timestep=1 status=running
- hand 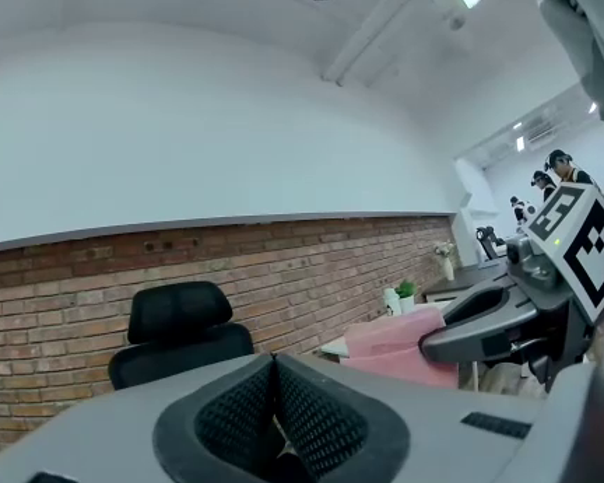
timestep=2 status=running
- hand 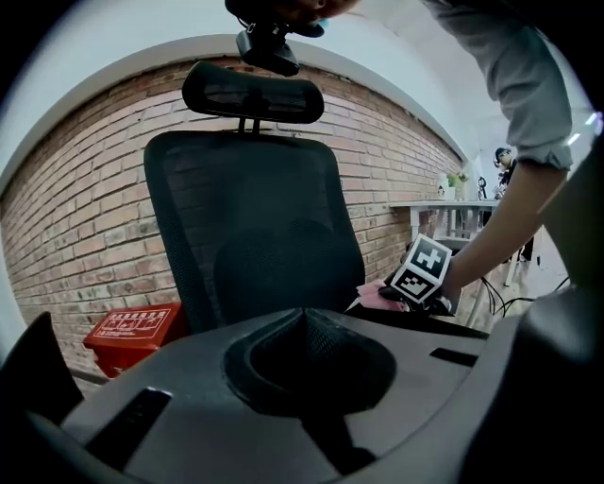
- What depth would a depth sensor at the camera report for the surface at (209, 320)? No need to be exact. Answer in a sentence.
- The image puts the surface at (209, 320) at a depth of 0.2m.
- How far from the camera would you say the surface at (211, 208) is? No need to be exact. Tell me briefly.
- The surface at (211, 208) is at a depth of 0.3m.
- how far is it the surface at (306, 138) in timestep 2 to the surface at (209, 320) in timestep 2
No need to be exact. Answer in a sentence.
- The distance from the surface at (306, 138) in timestep 2 to the surface at (209, 320) in timestep 2 is 0.6m.
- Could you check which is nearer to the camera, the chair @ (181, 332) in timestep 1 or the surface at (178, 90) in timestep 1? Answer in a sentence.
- Of the surface at (178, 90) in timestep 1 and the chair @ (181, 332) in timestep 1, the one nearer the lens is the chair @ (181, 332) in timestep 1.
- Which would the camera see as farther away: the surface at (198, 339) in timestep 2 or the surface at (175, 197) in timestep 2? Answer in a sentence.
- Of the surface at (198, 339) in timestep 2 and the surface at (175, 197) in timestep 2, the one with the larger depth is the surface at (175, 197) in timestep 2.
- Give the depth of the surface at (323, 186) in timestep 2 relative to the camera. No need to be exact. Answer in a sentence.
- The camera sees the surface at (323, 186) in timestep 2 at a depth of 0.4m.
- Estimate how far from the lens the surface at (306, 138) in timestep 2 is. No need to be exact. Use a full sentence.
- The camera's distance to the surface at (306, 138) in timestep 2 comes out to 0.5m.
